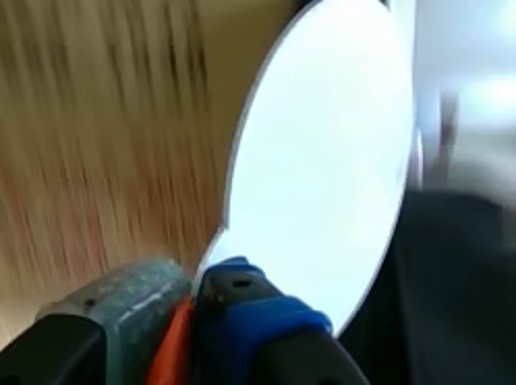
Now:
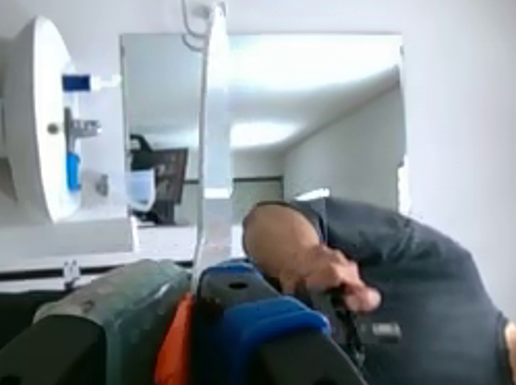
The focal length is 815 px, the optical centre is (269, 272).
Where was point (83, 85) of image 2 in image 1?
hidden
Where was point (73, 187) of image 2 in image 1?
hidden
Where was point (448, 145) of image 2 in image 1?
out of view
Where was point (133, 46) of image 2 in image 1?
out of view
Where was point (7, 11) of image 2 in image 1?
out of view
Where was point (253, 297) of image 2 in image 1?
on the gripper
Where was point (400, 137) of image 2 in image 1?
out of view
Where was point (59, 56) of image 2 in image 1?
out of view
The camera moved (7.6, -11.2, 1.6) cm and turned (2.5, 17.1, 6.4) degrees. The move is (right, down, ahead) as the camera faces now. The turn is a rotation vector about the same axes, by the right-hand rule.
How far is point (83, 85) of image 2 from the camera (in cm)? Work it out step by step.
In image 1: hidden, so can't triangulate
Depth ≈ 243.6 cm
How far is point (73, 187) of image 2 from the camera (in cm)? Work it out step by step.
In image 1: hidden, so can't triangulate
Depth ≈ 245.4 cm
